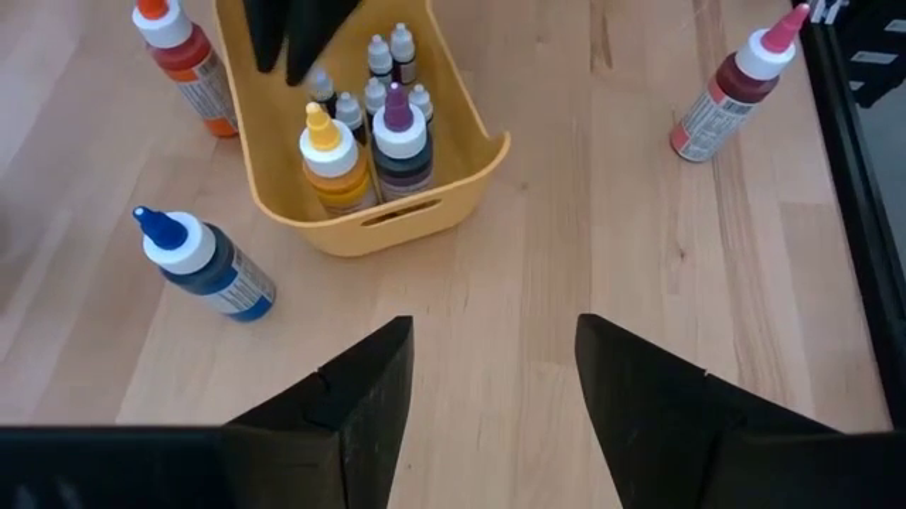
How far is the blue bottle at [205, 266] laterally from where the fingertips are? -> Left: 13.3 cm
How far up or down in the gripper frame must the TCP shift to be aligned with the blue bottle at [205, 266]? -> Down: 2.4 cm
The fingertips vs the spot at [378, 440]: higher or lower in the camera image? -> Higher
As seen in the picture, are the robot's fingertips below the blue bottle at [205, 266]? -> Yes
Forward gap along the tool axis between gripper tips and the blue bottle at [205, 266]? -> 11.1 cm
